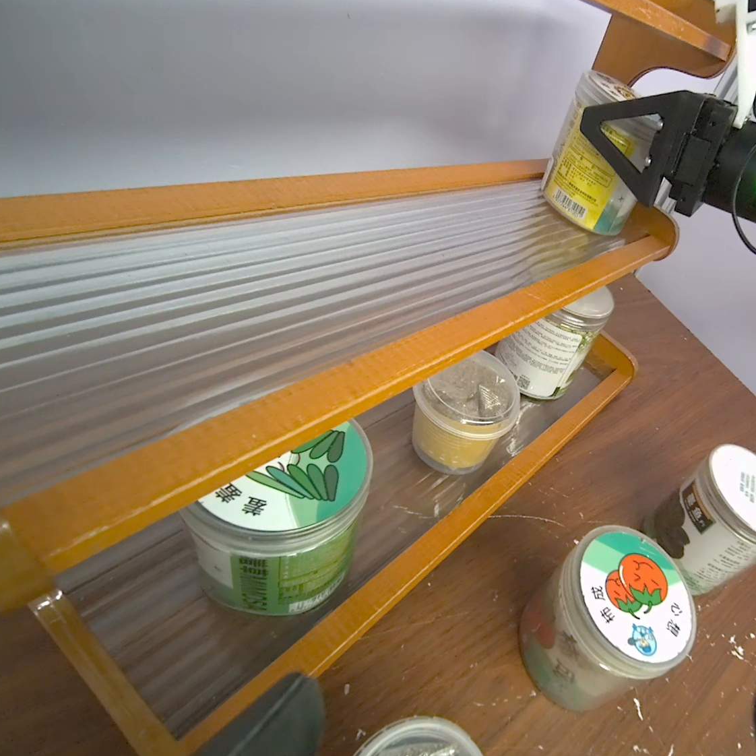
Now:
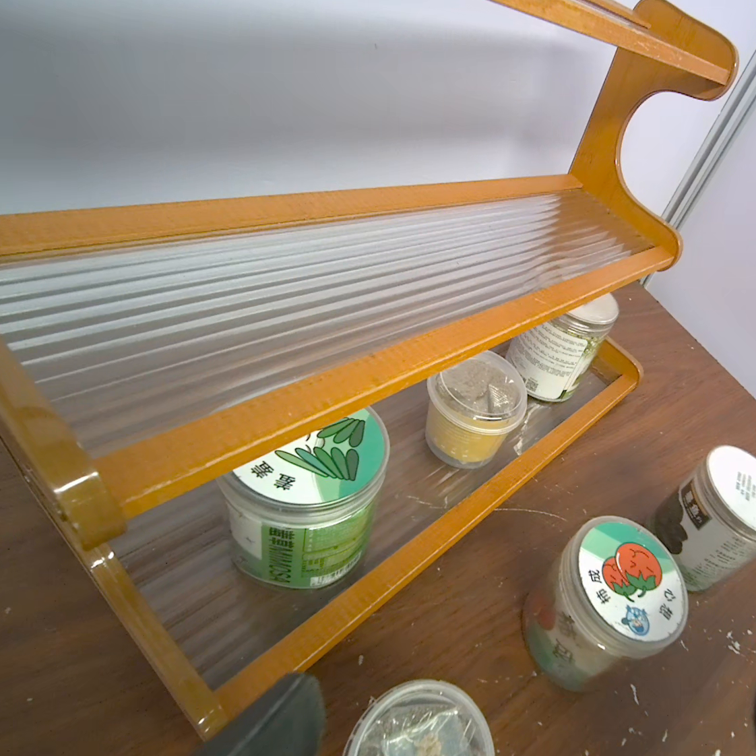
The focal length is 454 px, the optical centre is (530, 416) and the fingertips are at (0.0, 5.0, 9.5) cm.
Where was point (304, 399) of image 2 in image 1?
[271, 417]
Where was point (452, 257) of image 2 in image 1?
[436, 248]
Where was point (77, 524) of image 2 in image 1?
out of view
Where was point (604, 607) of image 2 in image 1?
[609, 627]
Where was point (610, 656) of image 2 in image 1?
[615, 677]
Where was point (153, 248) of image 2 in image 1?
[93, 243]
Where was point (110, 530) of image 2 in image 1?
[29, 591]
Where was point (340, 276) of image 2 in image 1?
[314, 272]
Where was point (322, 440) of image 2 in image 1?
[297, 455]
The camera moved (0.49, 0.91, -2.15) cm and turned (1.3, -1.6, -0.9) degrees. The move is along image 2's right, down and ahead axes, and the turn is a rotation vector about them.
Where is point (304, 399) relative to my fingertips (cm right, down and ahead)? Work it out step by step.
In image 1: (271, 417)
Lens distortion: small
Corrected for the turn = (271, 417) rotated by (-1.3, 1.6, 0.9) degrees = (287, 423)
Disparity in y = 423 - 399 = 24 px
Pixels from centre = 423 - 416 = 7 px
Depth = (focal length * move down - pixels from centre * move ahead) / disparity = (454 * 0.91 - 7 * (-2.15)) / 24 = (413.14 - (-15.05)) / 24 = 428.19 / 24 = 17.8 cm
Right of the camera = (x - centre x) * depth / focal length = (304 - 530) * 17.8 / 454 = -8.9 cm
Down from the camera = (y - centre y) * depth / focal length = (399 - 416) * 17.8 / 454 = -0.7 cm
From the fingertips = (right, down, depth) - fingertips = (-8.9, -0.7, 17.8) - (0.0, 5.0, 9.5) = (-8.9, -5.7, 8.3) cm
Is that point where the fingertips would close? no
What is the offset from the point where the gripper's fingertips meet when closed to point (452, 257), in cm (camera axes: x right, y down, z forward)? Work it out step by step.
In image 1: (436, 248)
Lens distortion: small
Corrected for the turn = (436, 248) rotated by (-1.3, 1.6, 0.9) degrees = (452, 259)
Disparity in y = 259 - 257 = 2 px, too small to triangulate
Estimated depth ≈ 30.0 cm
Right of the camera ≈ -5.1 cm
Down from the camera ≈ -9.9 cm
From the fingertips = (right, down, depth) - fingertips = (-5.1, -9.9, 30.0) - (0.0, 5.0, 9.5) = (-5.1, -14.9, 20.5) cm
Is that point where the fingertips would close? no
